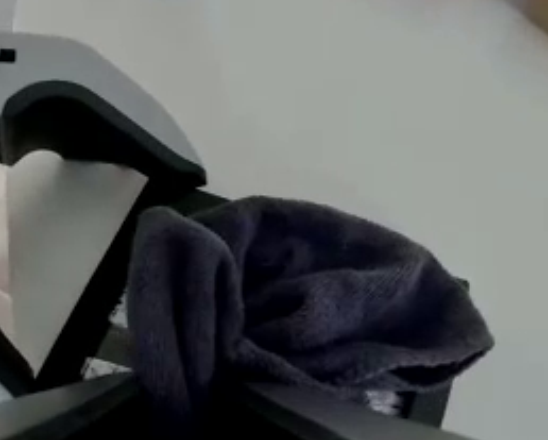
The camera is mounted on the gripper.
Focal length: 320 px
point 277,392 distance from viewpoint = 89 mm
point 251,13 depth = 254 mm
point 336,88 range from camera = 212 mm
